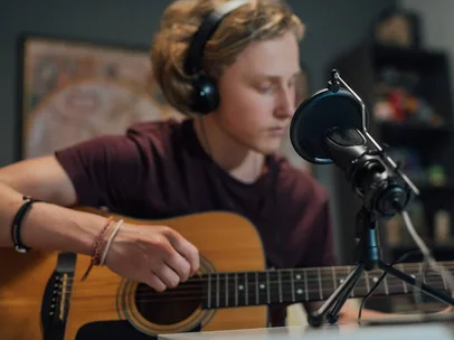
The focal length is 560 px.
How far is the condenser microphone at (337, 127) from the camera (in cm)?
70.8
